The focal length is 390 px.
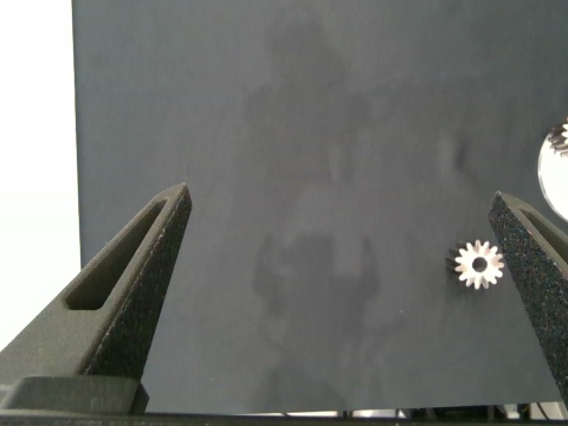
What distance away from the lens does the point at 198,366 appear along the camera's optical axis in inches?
17.14

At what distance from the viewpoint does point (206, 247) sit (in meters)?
0.438

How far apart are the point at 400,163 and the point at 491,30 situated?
0.186 metres

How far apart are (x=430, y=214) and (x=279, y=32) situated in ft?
0.881

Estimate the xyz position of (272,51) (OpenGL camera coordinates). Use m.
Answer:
(-0.012, 0.184, -0.439)

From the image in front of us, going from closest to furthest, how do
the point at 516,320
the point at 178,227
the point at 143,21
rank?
the point at 178,227, the point at 516,320, the point at 143,21

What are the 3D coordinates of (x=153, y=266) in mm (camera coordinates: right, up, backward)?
(-32, -13, -96)

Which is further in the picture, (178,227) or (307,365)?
(307,365)

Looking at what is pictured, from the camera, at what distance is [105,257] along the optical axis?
0.091 m

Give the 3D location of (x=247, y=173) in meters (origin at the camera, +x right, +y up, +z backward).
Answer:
(-0.040, 0.045, -0.437)

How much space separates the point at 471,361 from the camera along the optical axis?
411 mm

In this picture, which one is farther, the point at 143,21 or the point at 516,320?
the point at 143,21

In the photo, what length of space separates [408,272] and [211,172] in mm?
249

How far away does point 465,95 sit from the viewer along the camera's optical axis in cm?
42.0

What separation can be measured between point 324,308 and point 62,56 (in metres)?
0.419

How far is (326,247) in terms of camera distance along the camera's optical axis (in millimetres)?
428

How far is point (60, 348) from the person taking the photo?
69 mm

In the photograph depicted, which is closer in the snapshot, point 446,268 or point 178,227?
point 178,227

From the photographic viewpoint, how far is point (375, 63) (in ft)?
1.408

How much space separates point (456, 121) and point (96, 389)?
44.2 cm

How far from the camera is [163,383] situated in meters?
0.438

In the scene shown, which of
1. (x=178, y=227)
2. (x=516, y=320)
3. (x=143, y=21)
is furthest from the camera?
(x=143, y=21)

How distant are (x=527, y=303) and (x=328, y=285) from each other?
33.1 centimetres
